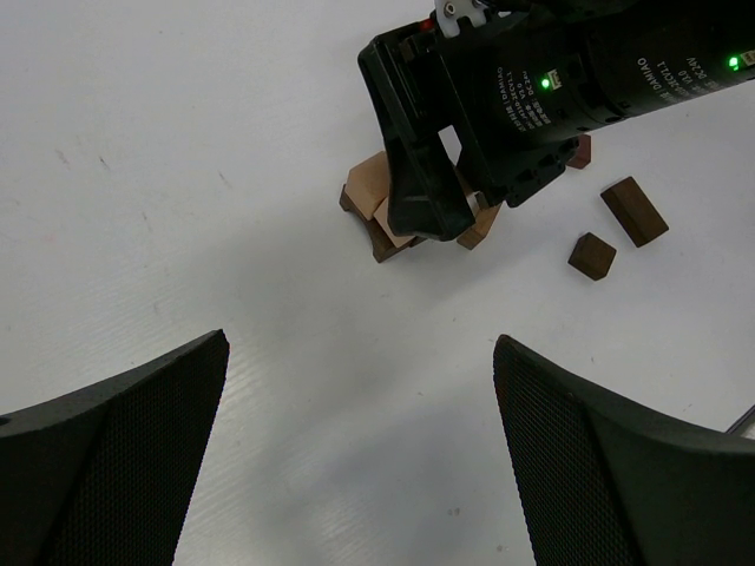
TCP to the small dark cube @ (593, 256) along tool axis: 19 centimeters
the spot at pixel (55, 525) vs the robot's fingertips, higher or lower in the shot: lower
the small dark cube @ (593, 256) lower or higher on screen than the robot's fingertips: higher
